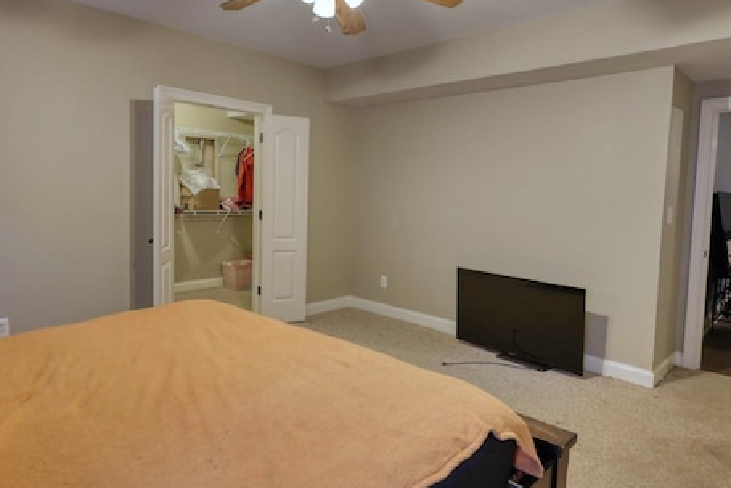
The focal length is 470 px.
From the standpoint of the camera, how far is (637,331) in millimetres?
3322

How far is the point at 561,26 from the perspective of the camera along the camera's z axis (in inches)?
120

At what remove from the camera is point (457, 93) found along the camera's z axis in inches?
160

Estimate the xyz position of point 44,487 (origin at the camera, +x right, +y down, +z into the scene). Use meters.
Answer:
(-0.66, 0.50, 1.00)

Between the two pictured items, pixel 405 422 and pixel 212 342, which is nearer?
pixel 405 422

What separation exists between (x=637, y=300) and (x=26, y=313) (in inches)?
163

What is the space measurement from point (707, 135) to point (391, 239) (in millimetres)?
2763

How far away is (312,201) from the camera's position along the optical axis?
479 cm

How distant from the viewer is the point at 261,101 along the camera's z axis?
4.22 metres

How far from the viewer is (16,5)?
9.44 feet

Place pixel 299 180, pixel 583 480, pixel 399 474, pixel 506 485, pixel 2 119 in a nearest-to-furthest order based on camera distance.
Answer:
pixel 399 474
pixel 506 485
pixel 583 480
pixel 2 119
pixel 299 180

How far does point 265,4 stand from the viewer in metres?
3.04

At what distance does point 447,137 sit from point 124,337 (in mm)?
3205

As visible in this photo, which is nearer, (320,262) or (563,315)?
(563,315)

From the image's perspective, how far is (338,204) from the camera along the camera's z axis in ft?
16.5

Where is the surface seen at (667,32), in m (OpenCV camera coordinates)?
(1.76, -1.23, 2.68)

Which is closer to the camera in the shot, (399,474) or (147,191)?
(399,474)

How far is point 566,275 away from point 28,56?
4034 mm

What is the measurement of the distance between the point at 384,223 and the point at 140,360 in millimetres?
3372

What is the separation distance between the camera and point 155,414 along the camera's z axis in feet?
4.29

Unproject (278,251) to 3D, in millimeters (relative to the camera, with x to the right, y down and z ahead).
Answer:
(-818, 59, 4451)

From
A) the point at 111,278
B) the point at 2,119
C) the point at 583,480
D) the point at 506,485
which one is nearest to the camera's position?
the point at 506,485

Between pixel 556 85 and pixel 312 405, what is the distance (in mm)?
3217
